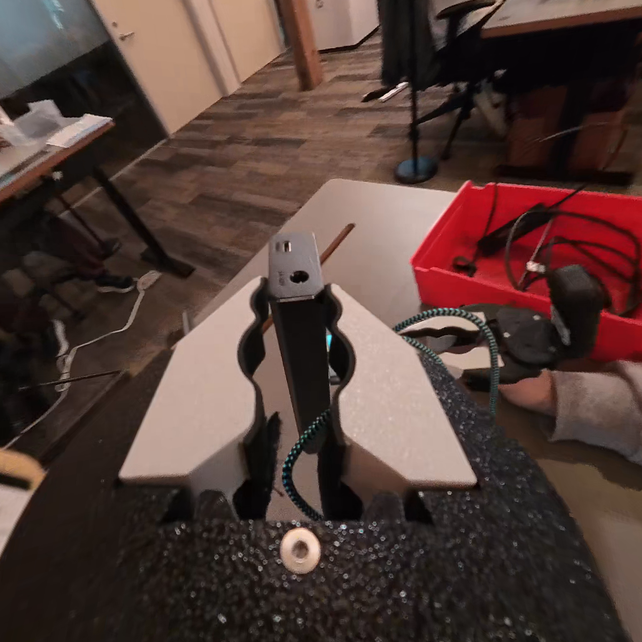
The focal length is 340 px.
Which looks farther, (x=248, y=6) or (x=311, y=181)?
(x=248, y=6)

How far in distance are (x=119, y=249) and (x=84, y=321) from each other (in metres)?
0.694

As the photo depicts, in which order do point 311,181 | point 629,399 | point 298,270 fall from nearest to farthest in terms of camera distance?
point 298,270, point 629,399, point 311,181

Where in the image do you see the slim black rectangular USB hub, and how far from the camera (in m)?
(296,333), 0.139 m

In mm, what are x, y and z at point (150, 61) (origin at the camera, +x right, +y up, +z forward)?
(-1766, 2664, 3271)

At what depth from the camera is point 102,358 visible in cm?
174.4

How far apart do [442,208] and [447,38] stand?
149.1 cm

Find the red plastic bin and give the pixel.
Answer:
(537,285)

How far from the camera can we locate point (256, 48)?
4177 millimetres

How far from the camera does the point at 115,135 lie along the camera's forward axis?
3246mm

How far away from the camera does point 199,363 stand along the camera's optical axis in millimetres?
88

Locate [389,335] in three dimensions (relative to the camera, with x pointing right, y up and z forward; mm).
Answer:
(20, -4, 103)

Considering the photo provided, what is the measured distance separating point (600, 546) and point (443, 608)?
453 mm

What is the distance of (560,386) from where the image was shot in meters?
0.399

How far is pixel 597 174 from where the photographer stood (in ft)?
5.362

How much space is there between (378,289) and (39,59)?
12.579ft

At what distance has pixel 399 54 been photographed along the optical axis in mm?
1787

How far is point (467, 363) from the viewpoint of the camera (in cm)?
36.3

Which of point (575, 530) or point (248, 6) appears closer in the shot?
point (575, 530)
